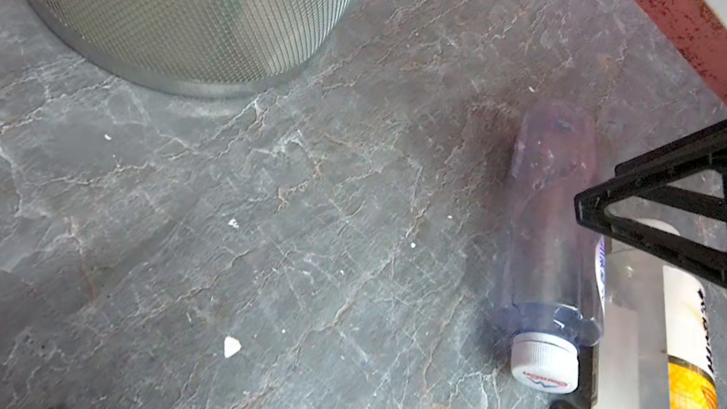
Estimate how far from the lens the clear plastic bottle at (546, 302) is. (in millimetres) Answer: About 262 millimetres.
